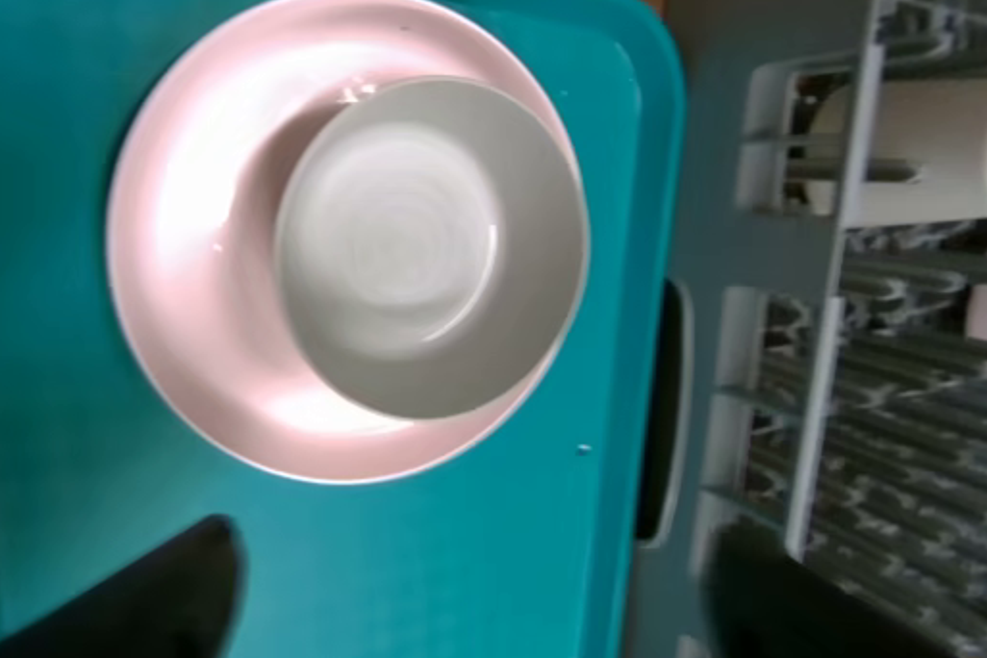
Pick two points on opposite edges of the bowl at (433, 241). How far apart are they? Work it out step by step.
True span ≈ 12.0 cm
Edge pixels: (337, 118), (523, 377)
Apparent span = √((523 − 337)² + (377 − 118)²) = 319 px
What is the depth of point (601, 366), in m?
0.331
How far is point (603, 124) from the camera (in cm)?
29.8
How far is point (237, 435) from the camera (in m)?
0.233
